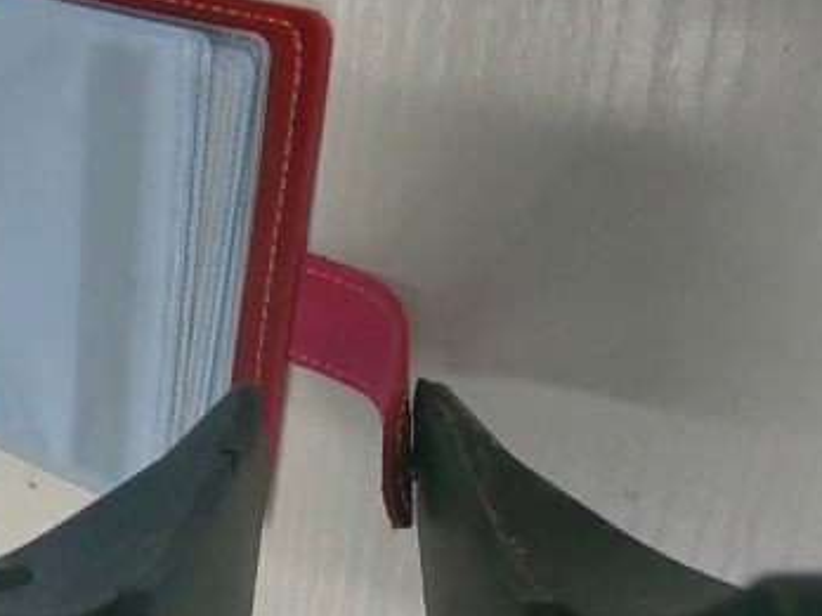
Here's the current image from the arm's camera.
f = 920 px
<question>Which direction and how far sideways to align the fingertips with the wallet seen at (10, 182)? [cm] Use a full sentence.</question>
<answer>Centering the tool tip on the wallet seen at (10, 182) calls for a sideways translation of 6.3 cm to the left.</answer>
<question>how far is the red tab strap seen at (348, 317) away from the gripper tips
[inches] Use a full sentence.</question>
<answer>The gap between the jaw tips and the red tab strap seen at (348, 317) is about 0.7 in.</answer>
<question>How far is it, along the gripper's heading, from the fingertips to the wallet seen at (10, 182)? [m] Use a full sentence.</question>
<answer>In the gripper's forward direction, the gap from the tips to the wallet seen at (10, 182) measures 0.046 m.</answer>
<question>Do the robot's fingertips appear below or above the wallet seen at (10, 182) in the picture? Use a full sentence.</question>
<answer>In the picture, the robot's fingertips are below the wallet seen at (10, 182).</answer>
